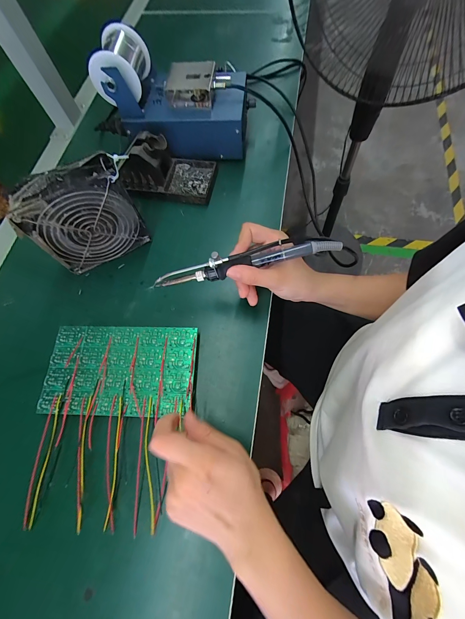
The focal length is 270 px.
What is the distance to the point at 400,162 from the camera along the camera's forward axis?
1.387m

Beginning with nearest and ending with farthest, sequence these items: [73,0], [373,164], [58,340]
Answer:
[58,340] < [73,0] < [373,164]

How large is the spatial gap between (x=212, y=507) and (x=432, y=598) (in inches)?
5.66

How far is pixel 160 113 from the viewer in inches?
15.72

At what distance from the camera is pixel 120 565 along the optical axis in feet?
0.847

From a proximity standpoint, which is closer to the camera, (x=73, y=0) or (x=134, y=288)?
(x=134, y=288)

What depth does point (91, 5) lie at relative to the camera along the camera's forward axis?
78.7 cm

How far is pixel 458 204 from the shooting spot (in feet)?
4.369

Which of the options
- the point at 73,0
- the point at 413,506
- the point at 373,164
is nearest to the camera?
the point at 413,506

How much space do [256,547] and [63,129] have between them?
68.6cm

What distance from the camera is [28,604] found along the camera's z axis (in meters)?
0.250

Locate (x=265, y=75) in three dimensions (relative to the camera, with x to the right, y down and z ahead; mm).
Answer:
(61, -439, 508)

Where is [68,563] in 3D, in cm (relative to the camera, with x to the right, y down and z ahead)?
(-15.6, 24.1, 25.8)

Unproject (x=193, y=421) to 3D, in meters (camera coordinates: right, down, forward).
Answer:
(-0.034, 0.098, 0.238)

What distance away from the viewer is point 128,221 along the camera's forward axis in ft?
1.138

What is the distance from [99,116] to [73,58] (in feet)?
2.435

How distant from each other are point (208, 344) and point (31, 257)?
0.941 feet

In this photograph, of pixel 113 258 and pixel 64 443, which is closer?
pixel 64 443

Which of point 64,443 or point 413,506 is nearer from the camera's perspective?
point 413,506

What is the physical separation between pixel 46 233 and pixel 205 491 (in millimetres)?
315

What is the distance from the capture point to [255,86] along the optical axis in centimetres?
50.6

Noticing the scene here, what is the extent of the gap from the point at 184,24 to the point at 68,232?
691 mm

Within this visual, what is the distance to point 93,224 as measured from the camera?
327 millimetres
